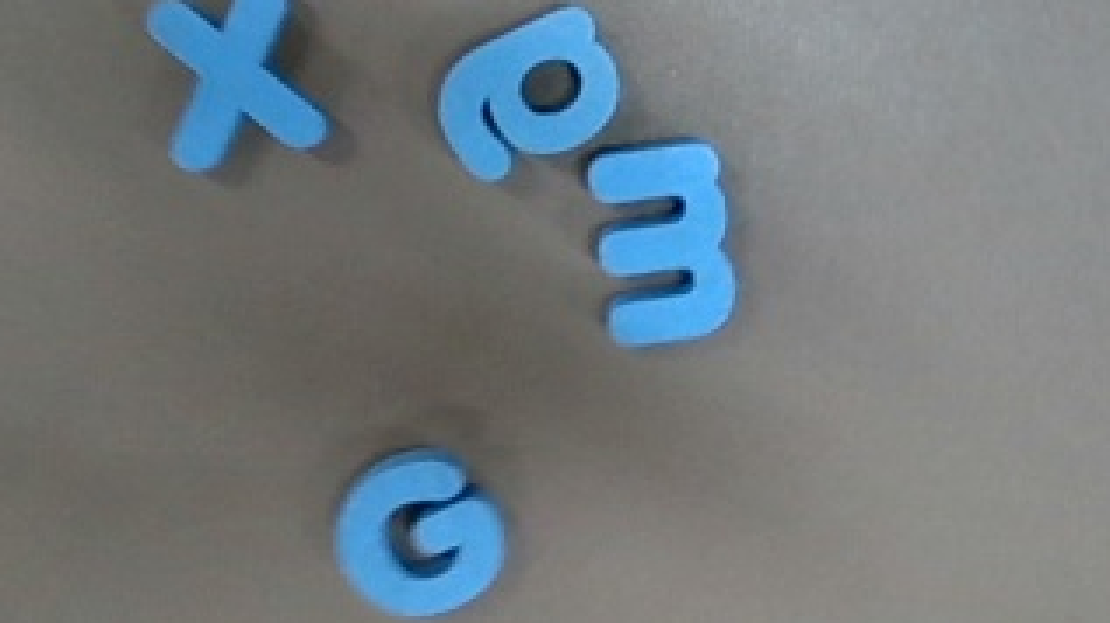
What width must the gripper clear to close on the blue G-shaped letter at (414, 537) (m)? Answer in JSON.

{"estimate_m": 0.030}

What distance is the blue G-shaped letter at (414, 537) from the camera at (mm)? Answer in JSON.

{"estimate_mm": 265}

